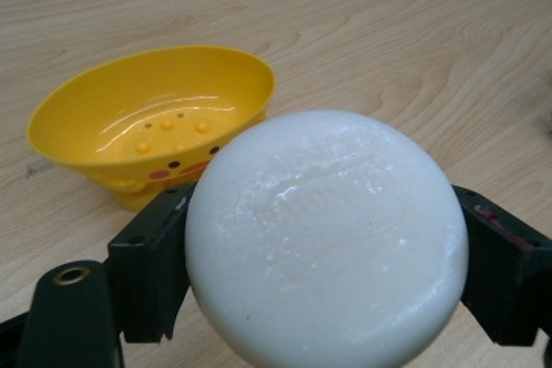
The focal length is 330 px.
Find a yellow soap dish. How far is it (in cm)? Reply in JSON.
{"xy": [152, 118], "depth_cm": 20.1}
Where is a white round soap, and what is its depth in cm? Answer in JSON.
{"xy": [325, 236], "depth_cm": 7.1}
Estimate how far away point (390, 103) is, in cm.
27.6
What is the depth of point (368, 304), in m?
0.07
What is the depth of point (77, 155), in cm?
16.9
